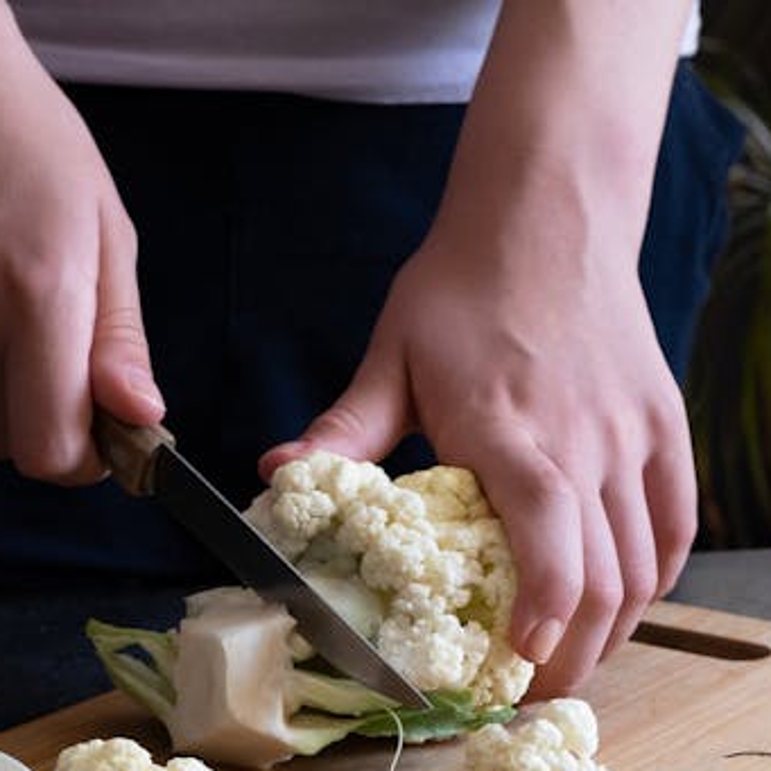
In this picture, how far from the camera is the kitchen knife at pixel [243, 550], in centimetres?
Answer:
119.5 centimetres
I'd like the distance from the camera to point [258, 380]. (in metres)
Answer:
1.409 metres
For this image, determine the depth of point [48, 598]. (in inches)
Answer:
55.6 inches
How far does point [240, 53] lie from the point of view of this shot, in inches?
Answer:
53.9 inches
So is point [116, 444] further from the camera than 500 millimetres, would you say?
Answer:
yes
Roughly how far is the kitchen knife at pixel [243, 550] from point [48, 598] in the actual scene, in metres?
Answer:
0.234 metres
